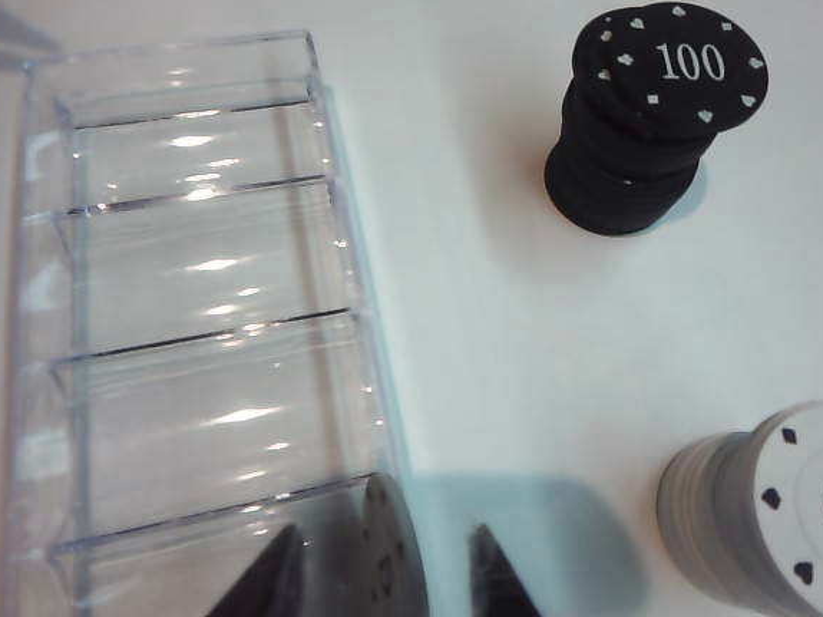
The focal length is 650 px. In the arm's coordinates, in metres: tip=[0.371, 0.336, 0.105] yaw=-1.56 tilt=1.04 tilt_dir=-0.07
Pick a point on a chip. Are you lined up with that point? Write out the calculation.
Chip: at (390, 560)
Going straight down, the gripper lands at: (379, 543)
Offset right in the image ≈ 0.003 m
Offset up in the image ≈ -0.002 m
Image right, in the arm's axes = (cos(yaw), sin(yaw)) = (cos(-1.56), sin(-1.56)) = (0.011, -1.000)
Image up, in the arm's axes = (-sin(yaw), cos(yaw)) = (1.000, 0.011)
Move = offset right · image right + offset up · image up = 0.003 · (0.011, -1.000) + (-0.002) · (1.000, 0.011) = (-0.002, -0.003) m
Goal = tip + move = (0.371, 0.336) + (-0.002, -0.003) = (0.369, 0.333) m
Length of the move = √((-0.002)² + (-0.003)²) = 0.004 m
Lined up (within 0.02 m)? 0.004 < 0.02, so yes
